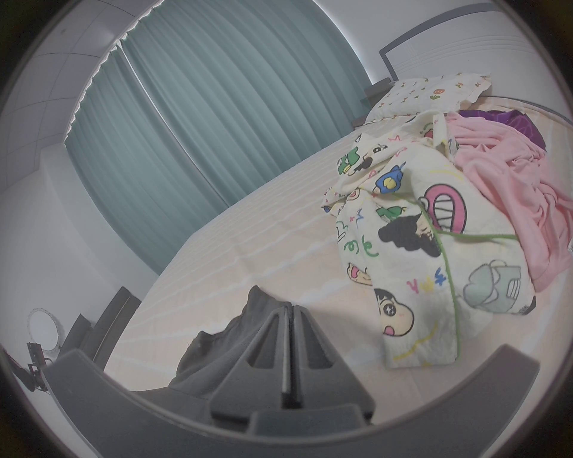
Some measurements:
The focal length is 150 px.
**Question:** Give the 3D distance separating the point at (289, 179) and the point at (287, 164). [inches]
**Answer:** Around 26.5 inches

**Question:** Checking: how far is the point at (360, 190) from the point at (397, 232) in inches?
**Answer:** Around 3.6 inches

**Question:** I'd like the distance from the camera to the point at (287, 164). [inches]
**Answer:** Around 50.4 inches

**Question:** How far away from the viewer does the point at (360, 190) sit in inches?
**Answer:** Around 7.1 inches

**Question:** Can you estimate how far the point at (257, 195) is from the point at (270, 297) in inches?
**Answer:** Around 27.6 inches

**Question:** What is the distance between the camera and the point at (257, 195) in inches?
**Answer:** Around 32.3 inches

